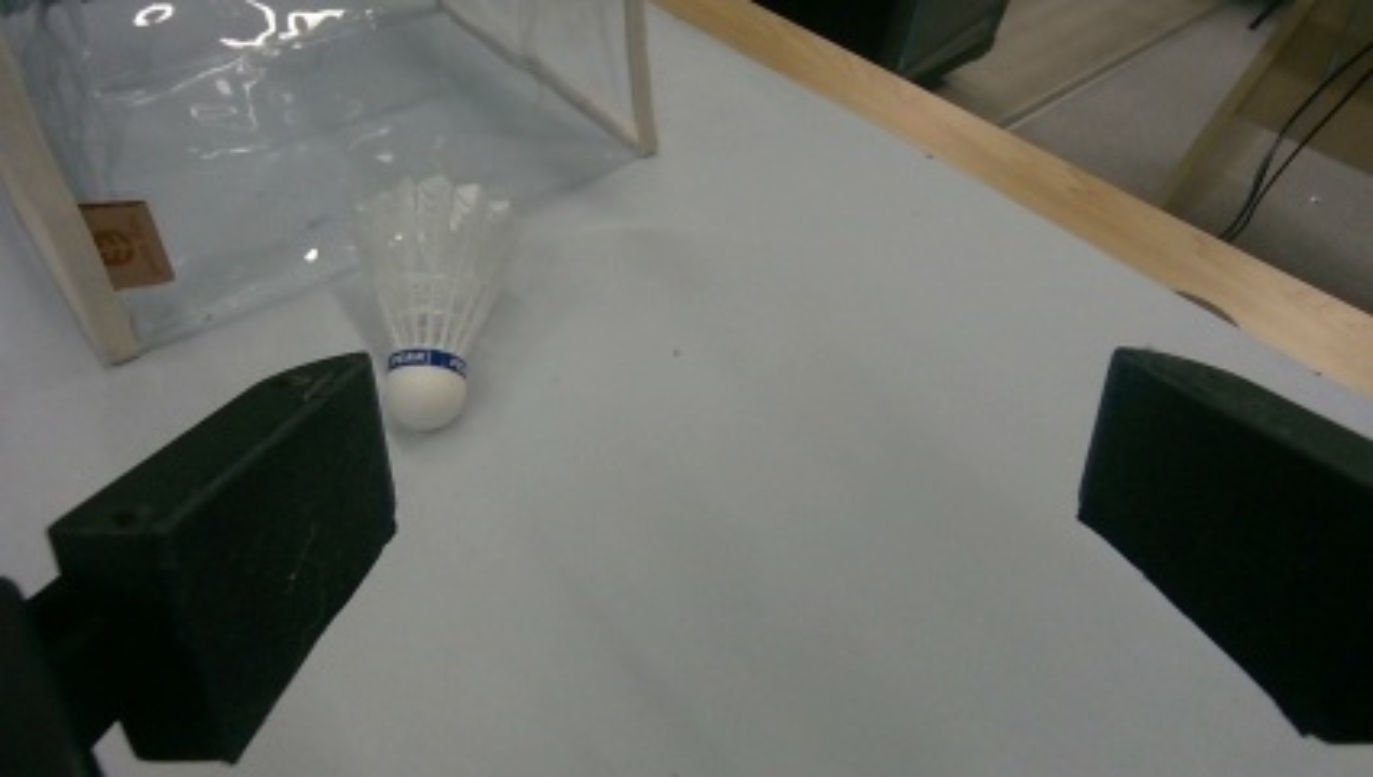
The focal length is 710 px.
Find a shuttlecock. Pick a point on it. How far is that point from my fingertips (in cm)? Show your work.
Where the fingertips would meet: at (741, 429), depth: about 11.2 cm
Shuttlecock: at (432, 292), depth: about 23.6 cm
Forward = object depth - fingertip depth = 23.6 - 11.2 = 12.4 cm
Right of the fingertips: about -9.4 cm
Down from the fingertips: about -3.8 cm
Straight-line distance = sqrt(forward^2 + right^2 + down^2) = sqrt(12.4^2 + (-9.4)^2 + (-3.8)^2) = 16.0 cm
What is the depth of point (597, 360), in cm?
27.0
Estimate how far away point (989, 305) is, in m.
0.308
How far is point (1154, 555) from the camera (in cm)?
8.1
